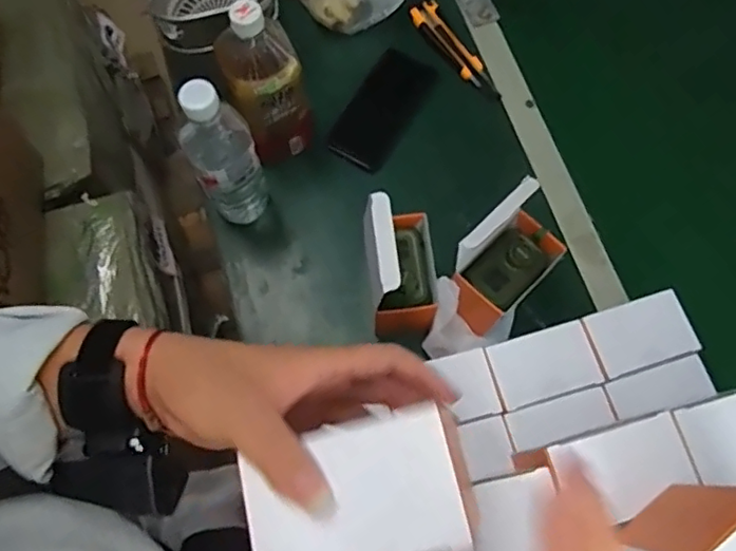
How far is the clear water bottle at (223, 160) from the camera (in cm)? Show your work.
Edges: (184, 82), (258, 220)
True size across the view ~ 16.2 cm
Size in pixels = sqrt((258 - 184)**2 + (220 - 82)**2) = 157 px
Focal length ~ 620 px
Distance from the camera = focal length * true size / size in pixels = 620 * 16.2 / 157 = 64.0 cm
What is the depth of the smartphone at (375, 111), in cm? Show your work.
Edges: (415, 59), (348, 161)
True size across the view ~ 15.4 cm
Size in pixels = sqrt((415 - 348)**2 + (161 - 59)**2) = 122 px
Distance from the camera = focal length * true size / size in pixels = 620 * 15.4 / 122 = 78.3 cm
